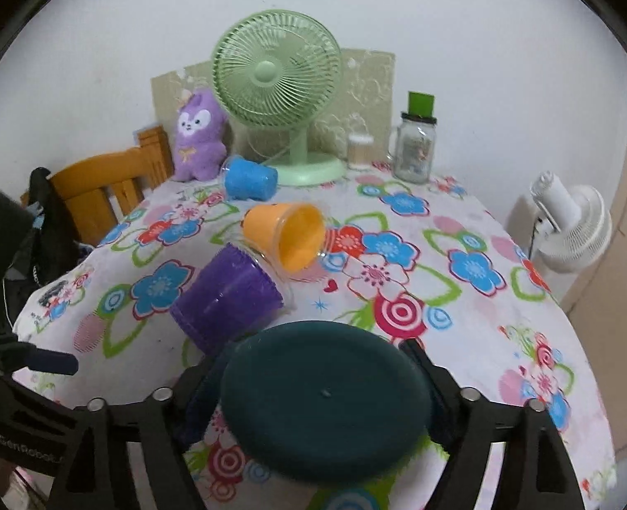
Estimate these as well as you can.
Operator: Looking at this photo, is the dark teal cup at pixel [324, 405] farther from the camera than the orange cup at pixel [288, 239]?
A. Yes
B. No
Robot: B
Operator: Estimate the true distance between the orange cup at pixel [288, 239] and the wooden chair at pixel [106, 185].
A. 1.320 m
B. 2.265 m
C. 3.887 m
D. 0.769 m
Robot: D
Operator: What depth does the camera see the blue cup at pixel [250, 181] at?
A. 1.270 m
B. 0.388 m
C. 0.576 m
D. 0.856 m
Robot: B
